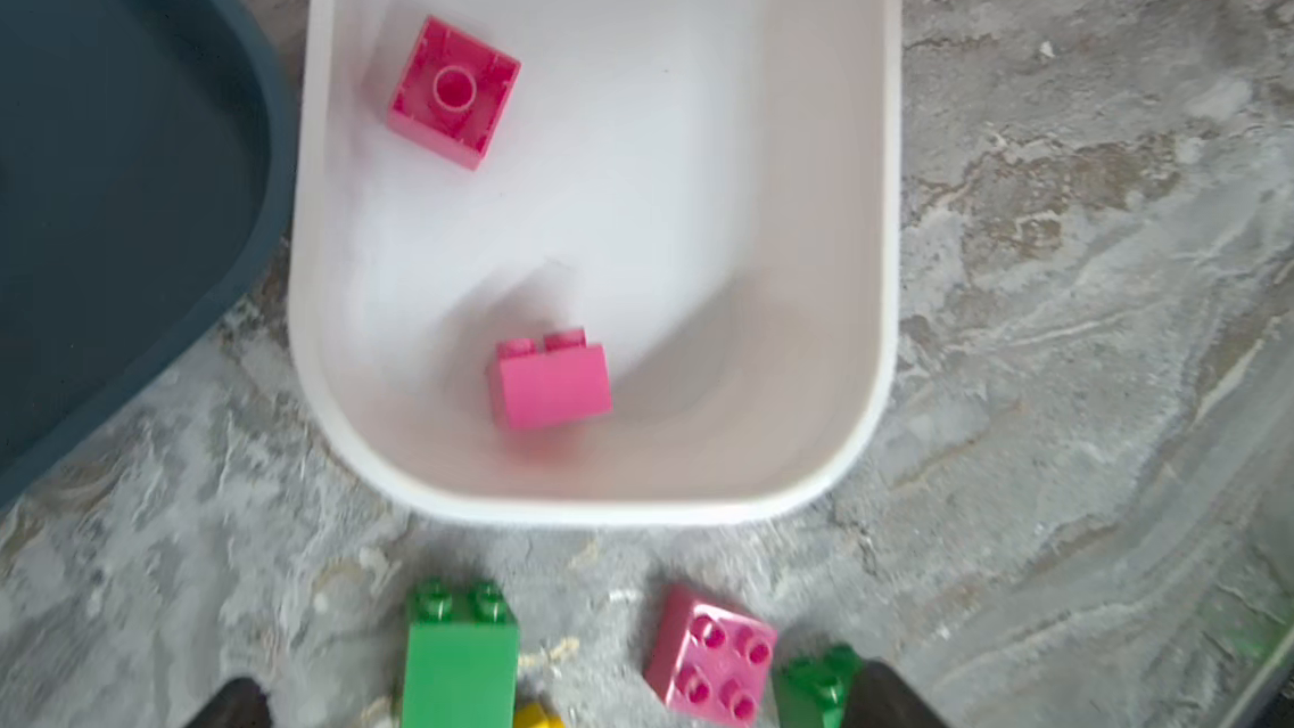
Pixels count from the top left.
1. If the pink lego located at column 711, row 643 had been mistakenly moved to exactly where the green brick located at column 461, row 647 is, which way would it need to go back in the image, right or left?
Right
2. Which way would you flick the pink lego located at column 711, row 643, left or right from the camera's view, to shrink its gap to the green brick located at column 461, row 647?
Left
